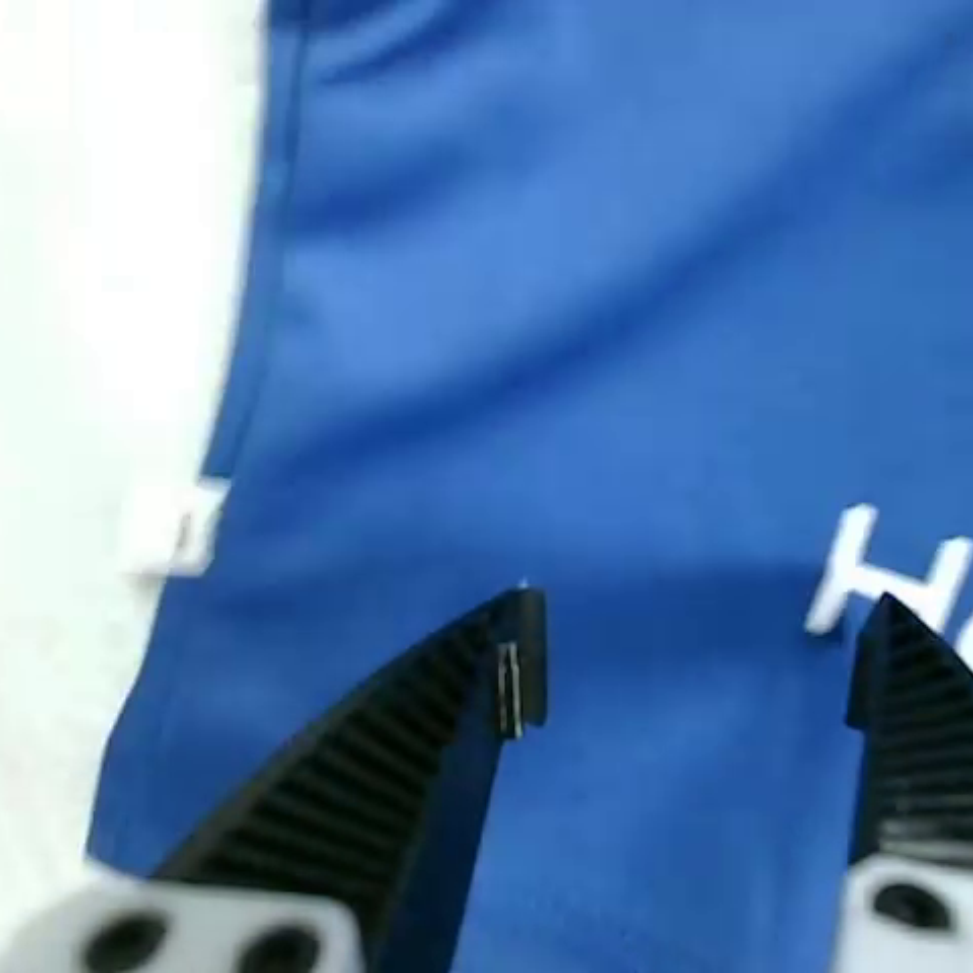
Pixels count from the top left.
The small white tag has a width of 1.4 cm.
